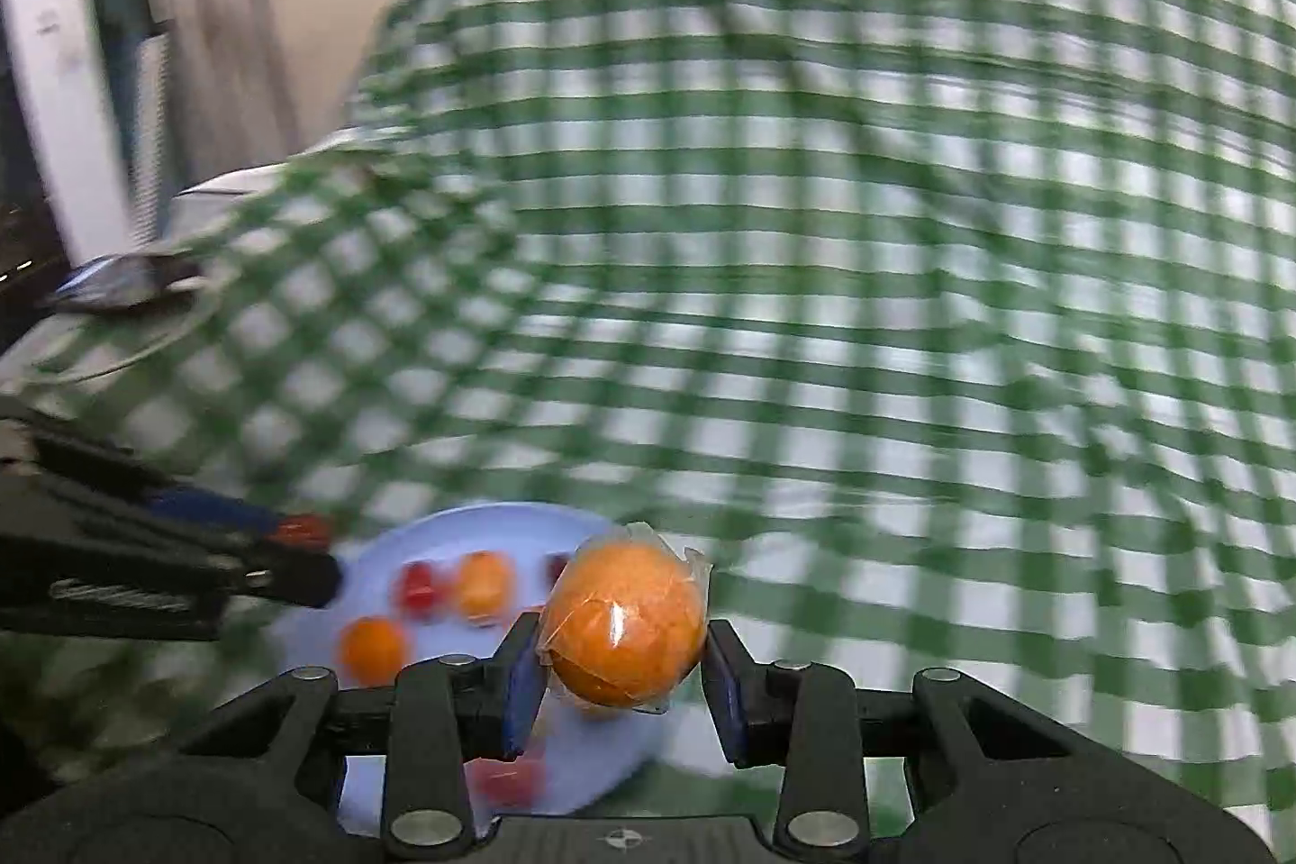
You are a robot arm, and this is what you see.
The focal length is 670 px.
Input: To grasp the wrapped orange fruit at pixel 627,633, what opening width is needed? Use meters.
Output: Roughly 0.033 meters.
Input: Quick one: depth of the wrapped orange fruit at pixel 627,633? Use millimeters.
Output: I'd estimate 126 millimeters.
